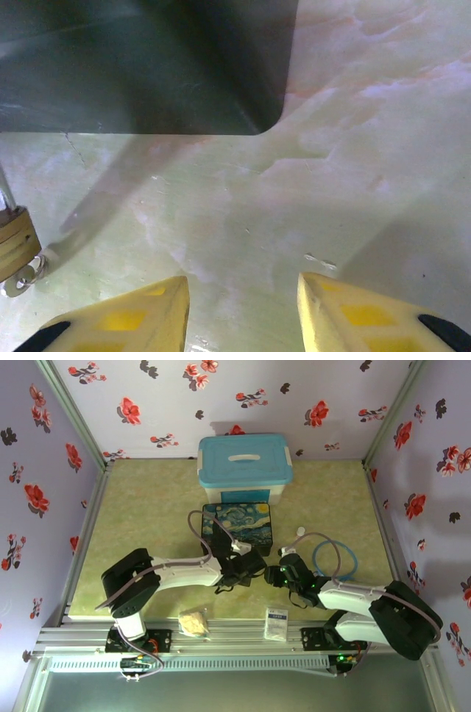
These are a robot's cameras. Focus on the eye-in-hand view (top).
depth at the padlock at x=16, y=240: 12.7 centimetres
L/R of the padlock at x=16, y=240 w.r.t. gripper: left
